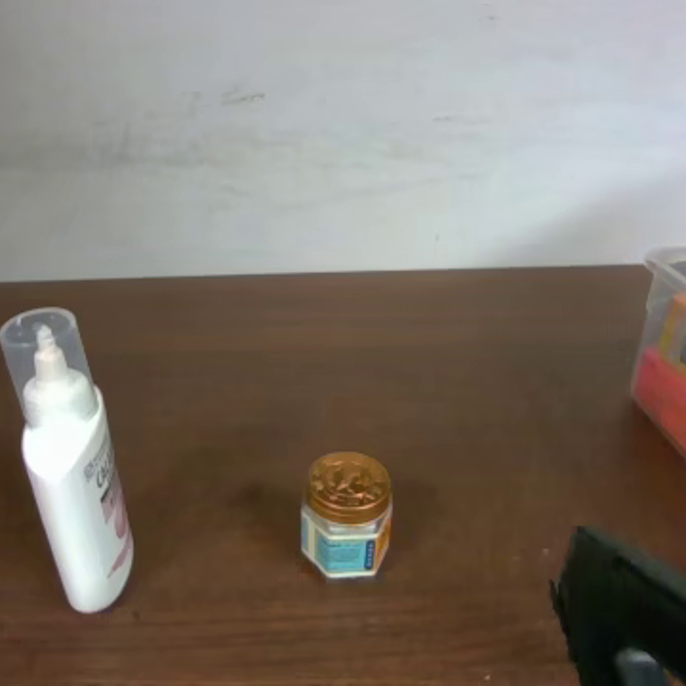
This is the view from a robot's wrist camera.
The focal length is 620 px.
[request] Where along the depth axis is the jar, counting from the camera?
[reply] Approximately 0.280 m
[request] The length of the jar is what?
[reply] Approximately 0.059 m
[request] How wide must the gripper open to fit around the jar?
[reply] Approximately 0.041 m
